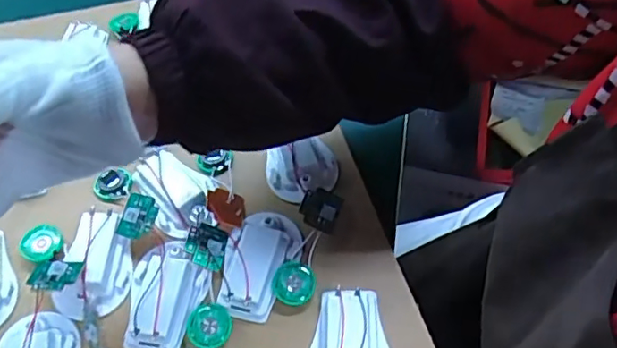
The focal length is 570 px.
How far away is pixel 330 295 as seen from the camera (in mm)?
370

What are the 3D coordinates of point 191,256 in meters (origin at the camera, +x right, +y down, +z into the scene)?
(-0.080, 0.057, 0.389)

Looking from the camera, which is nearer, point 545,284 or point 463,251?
point 545,284

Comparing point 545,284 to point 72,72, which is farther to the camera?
point 545,284

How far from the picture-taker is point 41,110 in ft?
0.827

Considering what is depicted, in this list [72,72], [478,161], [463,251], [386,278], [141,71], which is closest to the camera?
[72,72]

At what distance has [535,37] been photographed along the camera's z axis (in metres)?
0.306

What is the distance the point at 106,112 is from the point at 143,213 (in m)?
0.142

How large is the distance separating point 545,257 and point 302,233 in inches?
6.56

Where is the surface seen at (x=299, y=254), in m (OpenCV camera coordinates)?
(-0.007, 0.056, 0.396)

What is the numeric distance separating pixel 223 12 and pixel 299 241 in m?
0.171

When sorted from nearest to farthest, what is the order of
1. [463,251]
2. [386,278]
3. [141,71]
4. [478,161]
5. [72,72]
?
[72,72], [141,71], [386,278], [463,251], [478,161]

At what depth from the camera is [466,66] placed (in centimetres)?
34.3

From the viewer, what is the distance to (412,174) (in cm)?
97.0

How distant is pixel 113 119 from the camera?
0.274 m

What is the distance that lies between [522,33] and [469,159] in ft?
2.130

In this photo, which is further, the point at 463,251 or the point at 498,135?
the point at 498,135

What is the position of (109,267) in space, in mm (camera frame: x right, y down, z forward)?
(-137, 64, 387)

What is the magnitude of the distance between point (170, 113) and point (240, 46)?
5.2 centimetres

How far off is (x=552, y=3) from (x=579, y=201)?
10.0 centimetres

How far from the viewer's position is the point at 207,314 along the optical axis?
0.369 meters

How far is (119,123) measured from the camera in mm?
277

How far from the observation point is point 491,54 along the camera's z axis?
329mm
